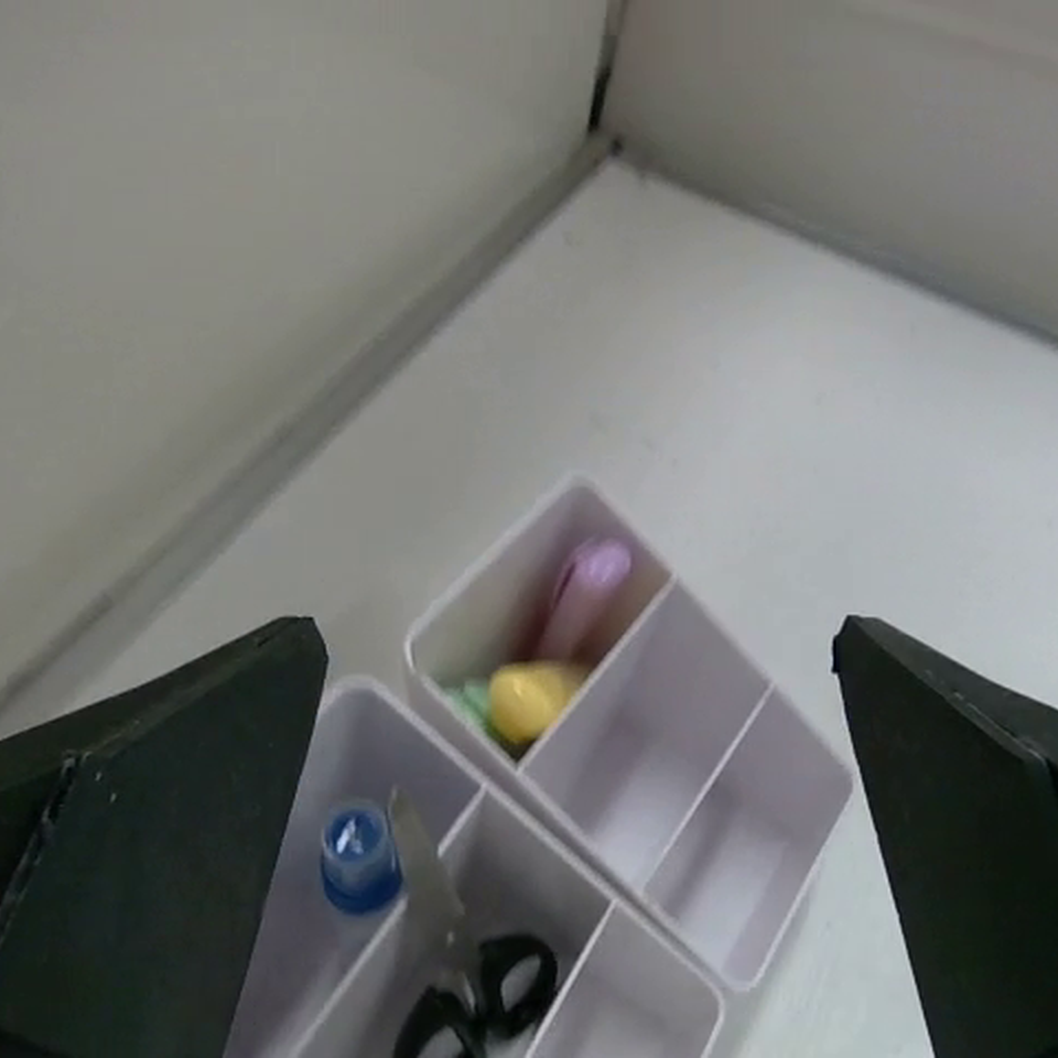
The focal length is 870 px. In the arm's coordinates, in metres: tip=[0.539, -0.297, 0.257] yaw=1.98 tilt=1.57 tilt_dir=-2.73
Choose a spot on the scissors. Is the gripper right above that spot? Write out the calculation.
Scissors: pixel (470, 1003)
Where the gripper would land: (512, 928)
Error right in the picture ≈ -0.012 m
Error up in the picture ≈ -0.023 m
Picture right, in the arm's axes = (cos(yaw), sin(yaw)) = (cos(1.98), sin(1.98)) = (-0.398, 0.917)
Picture up, in the arm's axes = (-sin(yaw), cos(yaw)) = (-0.917, -0.398)
Move = error right · picture right + error up · picture up = -0.012 · (-0.398, 0.917) + (-0.023) · (-0.917, -0.398) = (0.026, -0.002) m
New position = tip + move = (0.539, -0.297) + (0.026, -0.002) = (0.565, -0.299) m
Distance to move = √(0.026² + (-0.002)²) = 0.026 m
Lined up (within 0.02 m)? 0.026 ≥ 0.02, so no
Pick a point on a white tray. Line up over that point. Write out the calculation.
White tray: pixel (721, 843)
Where the gripper would land: (512, 928)
Error right in the picture ≈ 0.089 m
Error up in the picture ≈ 0.051 m
Picture right, in the arm's axes = (cos(yaw), sin(yaw)) = (cos(1.98), sin(1.98)) = (-0.398, 0.917)
Picture up, in the arm's axes = (-sin(yaw), cos(yaw)) = (-0.917, -0.398)
Move = error right · picture right + error up · picture up = 0.089 · (-0.398, 0.917) + 0.051 · (-0.917, -0.398) = (-0.082, 0.061) m
New position = tip + move = (0.539, -0.297) + (-0.082, 0.061) = (0.457, -0.236) m
Distance to move = √((-0.082)² + 0.061²) = 0.102 m
Lined up to begin with (within 0.02 m)? 0.102 ≥ 0.02, so no
